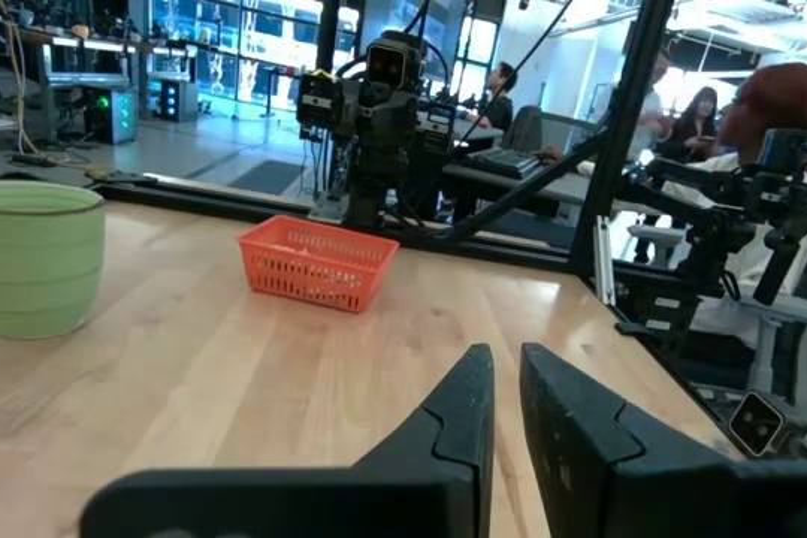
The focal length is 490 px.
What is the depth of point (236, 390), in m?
0.35
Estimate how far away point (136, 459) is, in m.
0.28
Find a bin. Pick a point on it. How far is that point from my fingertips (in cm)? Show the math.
Where the fingertips would meet: pixel (503, 359), depth ≈ 11.0 cm
Bin: pixel (317, 260), depth ≈ 48.1 cm
Ahead = object depth - fingertip depth = 48.1 - 11.0 = 37.1 cm
Right of the fingertips ≈ -15.0 cm
Down from the fingertips ≈ -3.3 cm
Total distance = √(ahead² + right² + down²) = √(37.1² + (-15.0)² + (-3.3)²) = 40.2 cm
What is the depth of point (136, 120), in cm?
438.4
